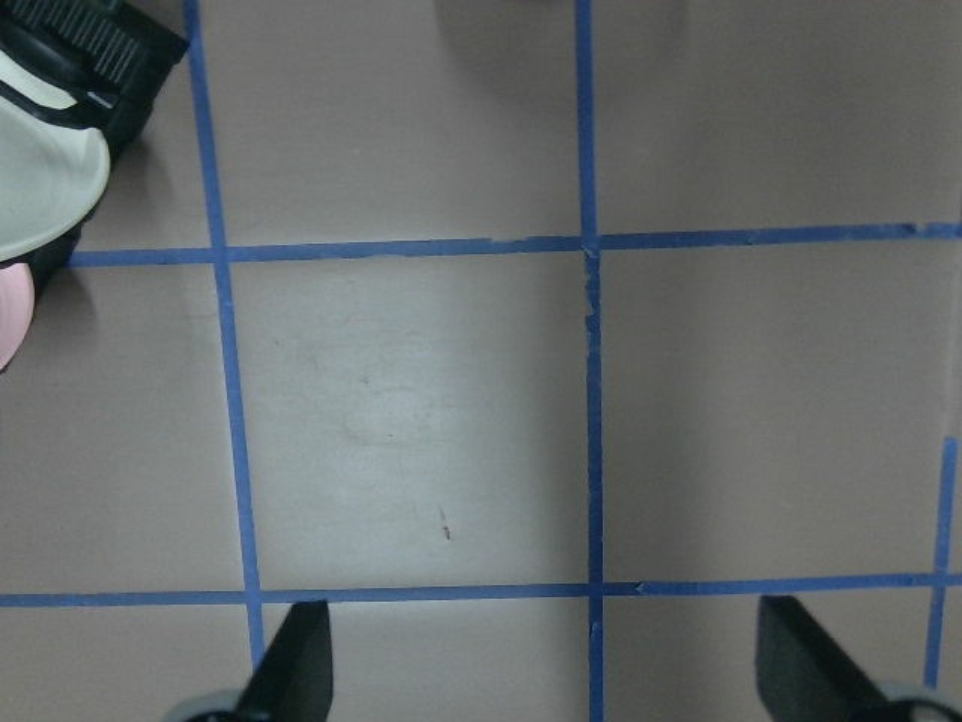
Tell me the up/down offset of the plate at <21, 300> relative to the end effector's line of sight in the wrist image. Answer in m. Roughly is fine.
0.07 up
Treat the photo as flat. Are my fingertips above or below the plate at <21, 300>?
below
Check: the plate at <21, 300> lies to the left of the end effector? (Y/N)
Y
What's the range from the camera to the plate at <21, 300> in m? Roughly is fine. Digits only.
0.41
